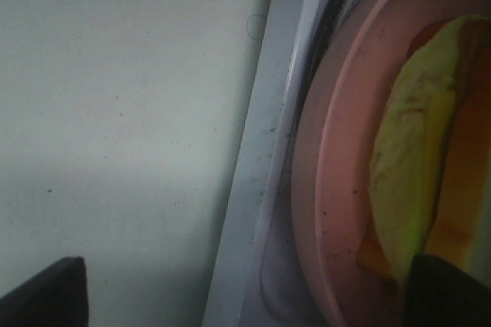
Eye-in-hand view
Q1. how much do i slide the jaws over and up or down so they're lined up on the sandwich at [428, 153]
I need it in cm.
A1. Aligning the claw with the sandwich at [428, 153] in the gripper's frame takes 8.7 centimeters to the right and 0.5 centimeters up.

